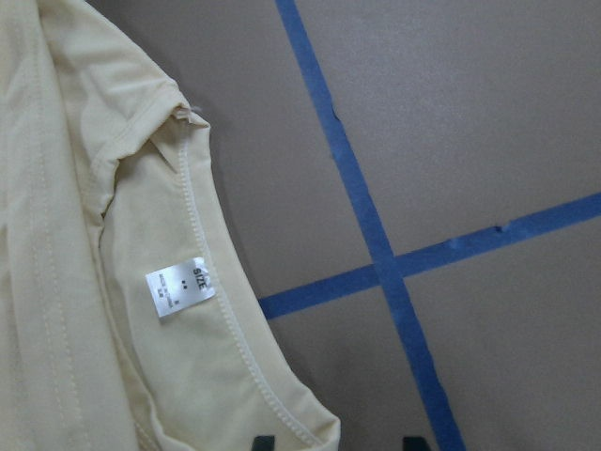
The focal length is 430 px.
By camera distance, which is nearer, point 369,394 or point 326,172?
point 369,394

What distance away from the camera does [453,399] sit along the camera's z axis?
0.566 ft

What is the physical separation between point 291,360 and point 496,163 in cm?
12.8

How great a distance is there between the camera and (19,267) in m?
0.203

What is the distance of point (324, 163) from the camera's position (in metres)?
0.209

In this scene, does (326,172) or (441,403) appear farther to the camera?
(326,172)

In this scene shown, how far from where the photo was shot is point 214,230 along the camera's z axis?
0.204m

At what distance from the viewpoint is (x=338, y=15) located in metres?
0.233

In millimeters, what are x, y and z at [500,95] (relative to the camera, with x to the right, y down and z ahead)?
(96, -62, 210)

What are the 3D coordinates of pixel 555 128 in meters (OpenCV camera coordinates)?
(0.118, -0.045, 0.202)

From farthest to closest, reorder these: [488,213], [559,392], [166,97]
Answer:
[166,97], [488,213], [559,392]

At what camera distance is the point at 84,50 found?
24.5cm

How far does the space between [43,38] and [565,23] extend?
28.2 centimetres

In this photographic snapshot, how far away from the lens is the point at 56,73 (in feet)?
0.796

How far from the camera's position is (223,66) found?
232 mm

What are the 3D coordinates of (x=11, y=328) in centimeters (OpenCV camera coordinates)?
(-13.6, 4.9, 20.2)

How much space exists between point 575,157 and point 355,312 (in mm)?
122

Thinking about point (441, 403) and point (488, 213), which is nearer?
point (441, 403)

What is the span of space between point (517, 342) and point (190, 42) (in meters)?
0.219

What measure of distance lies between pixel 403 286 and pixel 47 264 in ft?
0.534

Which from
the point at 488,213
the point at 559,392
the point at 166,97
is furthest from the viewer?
the point at 166,97

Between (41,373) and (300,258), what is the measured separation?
123mm

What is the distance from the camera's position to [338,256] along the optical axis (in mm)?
195
